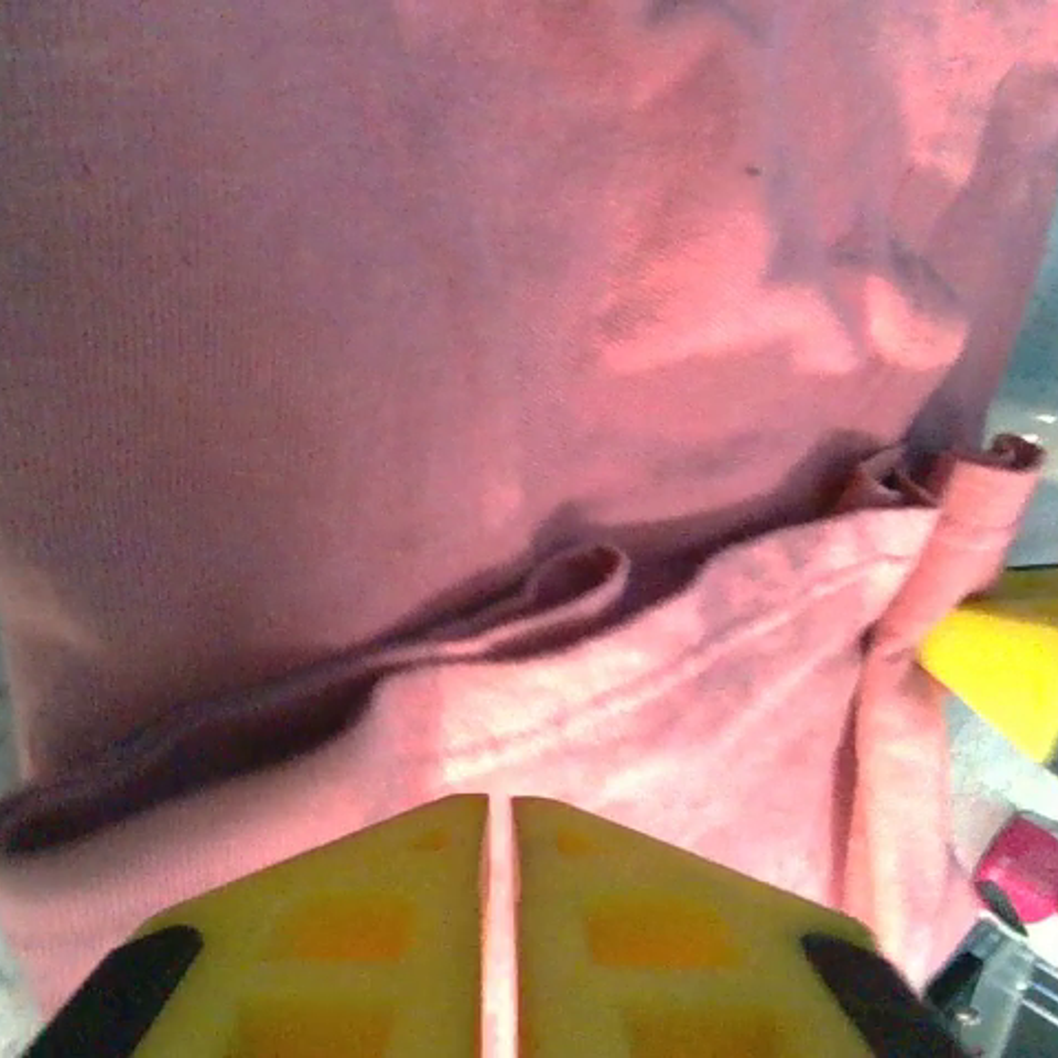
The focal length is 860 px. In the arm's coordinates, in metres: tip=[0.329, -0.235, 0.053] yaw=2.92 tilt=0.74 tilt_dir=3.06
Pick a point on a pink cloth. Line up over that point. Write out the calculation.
Pink cloth: at (358, 318)
Spot straight below the gripper: (375, 746)
Error right in the picture ≈ 0.006 m
Error up in the picture ≈ 0.053 m
Picture right, in the arm's axes = (cos(yaw), sin(yaw)) = (cos(2.92), sin(2.92)) = (-0.976, 0.220)
Picture up, in the arm's axes = (-sin(yaw), cos(yaw)) = (-0.220, -0.976)
Move = error right · picture right + error up · picture up = 0.006 · (-0.976, 0.220) + 0.053 · (-0.220, -0.976) = (-0.018, -0.050) m
Goal = tip + move = (0.329, -0.235) + (-0.018, -0.050) = (0.311, -0.285) m
Length of the move = √((-0.018)² + (-0.050)²) = 0.053 m
Already lined up (within 0.02 m)? 0.053 ≥ 0.02, so no
